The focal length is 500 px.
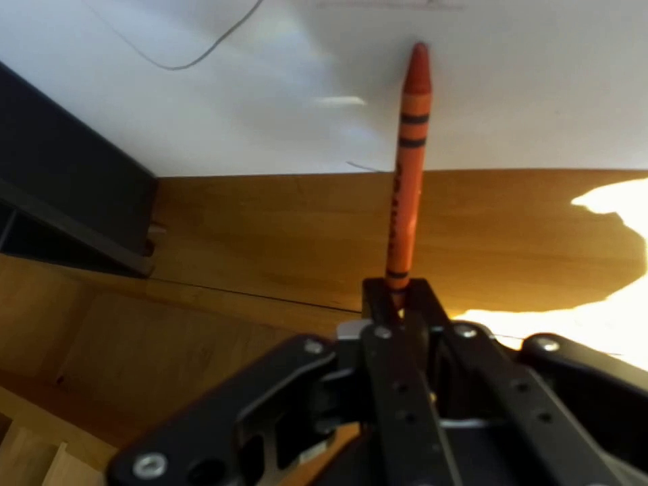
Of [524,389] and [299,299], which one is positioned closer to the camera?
[524,389]

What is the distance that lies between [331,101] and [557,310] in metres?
0.18

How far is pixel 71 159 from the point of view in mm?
211

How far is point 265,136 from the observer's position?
184mm

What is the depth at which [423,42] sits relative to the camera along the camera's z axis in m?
0.12

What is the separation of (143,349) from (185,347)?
6.6 centimetres

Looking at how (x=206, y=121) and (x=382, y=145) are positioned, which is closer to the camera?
(x=382, y=145)

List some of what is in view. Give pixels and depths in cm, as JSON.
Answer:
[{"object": "orange crayon", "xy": [409, 190], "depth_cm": 13.3}, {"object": "white paper", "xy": [254, 127], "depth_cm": 18.1}]

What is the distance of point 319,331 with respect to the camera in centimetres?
44.1

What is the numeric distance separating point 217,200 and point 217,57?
0.382ft

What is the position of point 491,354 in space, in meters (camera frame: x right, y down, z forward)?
(0.038, 0.025, 0.114)

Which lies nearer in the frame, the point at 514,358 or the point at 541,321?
the point at 514,358

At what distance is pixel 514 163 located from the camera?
15.6cm

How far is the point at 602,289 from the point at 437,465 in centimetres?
17.9

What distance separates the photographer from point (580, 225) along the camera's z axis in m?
0.18

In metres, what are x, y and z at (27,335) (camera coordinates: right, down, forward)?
(-0.352, 0.109, 0.578)

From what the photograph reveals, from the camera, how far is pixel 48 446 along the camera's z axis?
38.0 cm

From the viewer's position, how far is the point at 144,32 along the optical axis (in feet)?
0.49
